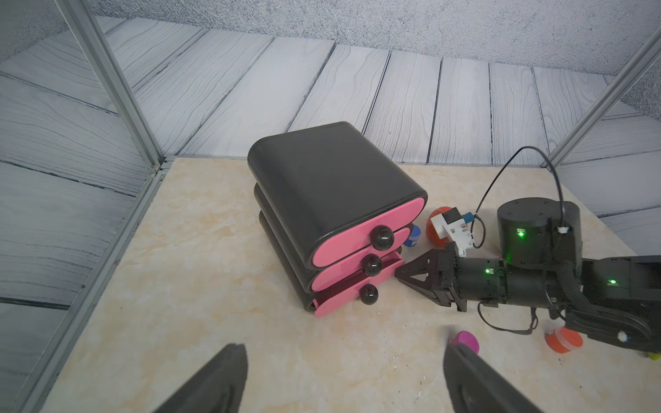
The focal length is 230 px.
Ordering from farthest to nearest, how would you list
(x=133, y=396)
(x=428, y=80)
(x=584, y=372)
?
1. (x=428, y=80)
2. (x=584, y=372)
3. (x=133, y=396)

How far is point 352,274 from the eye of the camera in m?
0.34

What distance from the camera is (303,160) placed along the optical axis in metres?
0.31

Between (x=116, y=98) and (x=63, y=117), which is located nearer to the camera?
(x=63, y=117)

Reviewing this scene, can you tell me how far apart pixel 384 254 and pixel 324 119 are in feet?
1.21

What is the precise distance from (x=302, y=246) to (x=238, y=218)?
26.3cm

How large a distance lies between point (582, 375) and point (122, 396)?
646mm

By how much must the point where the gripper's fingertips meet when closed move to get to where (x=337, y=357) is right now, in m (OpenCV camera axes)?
(0.001, 0.138, 0.235)

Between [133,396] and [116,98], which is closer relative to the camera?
[133,396]

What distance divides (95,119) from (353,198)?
512 mm

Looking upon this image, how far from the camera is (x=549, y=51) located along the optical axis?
21.22 inches

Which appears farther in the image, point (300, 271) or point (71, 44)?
point (71, 44)

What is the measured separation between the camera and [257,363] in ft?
1.03

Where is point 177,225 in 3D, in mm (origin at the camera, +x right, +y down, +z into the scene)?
(-298, 17, 431)

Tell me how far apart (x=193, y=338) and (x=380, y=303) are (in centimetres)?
28.2

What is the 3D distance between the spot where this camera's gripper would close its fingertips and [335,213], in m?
0.17

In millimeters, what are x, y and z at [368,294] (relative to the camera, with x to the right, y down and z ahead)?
(49, 111, 352)

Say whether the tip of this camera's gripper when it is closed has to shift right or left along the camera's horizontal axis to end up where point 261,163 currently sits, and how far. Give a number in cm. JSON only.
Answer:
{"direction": "left", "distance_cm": 10.2}

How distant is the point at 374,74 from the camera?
0.52 m

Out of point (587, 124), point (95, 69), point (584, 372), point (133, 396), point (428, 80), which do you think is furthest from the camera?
point (587, 124)

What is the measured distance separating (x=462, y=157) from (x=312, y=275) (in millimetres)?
636

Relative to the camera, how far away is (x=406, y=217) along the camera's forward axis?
31.1 centimetres

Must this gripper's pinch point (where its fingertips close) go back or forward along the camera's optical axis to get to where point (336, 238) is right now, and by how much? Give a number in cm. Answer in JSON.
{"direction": "forward", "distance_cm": 15.6}

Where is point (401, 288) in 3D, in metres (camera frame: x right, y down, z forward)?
(0.114, 0.120, 0.411)

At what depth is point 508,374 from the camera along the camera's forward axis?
0.34 meters

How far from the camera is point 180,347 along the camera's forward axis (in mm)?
313

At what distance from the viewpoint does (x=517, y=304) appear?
0.28 meters
